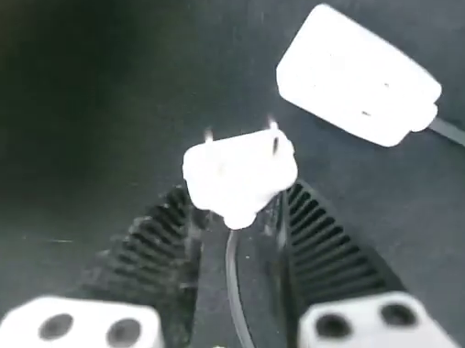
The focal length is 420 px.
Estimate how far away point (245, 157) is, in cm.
11.0
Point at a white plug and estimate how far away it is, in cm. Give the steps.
Position in the image: (233, 175)
Edges: (195, 205), (284, 135)
Apparent span = sqrt((284 - 195)^2 + (205 - 135)^2) = 113 px
Actual span: about 3.0 cm
Distance from the camera = focal length * actual span / apparent span = 420 * 3.0 / 113 = 11.2 cm
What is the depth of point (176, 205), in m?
0.109
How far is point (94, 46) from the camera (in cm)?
14.9
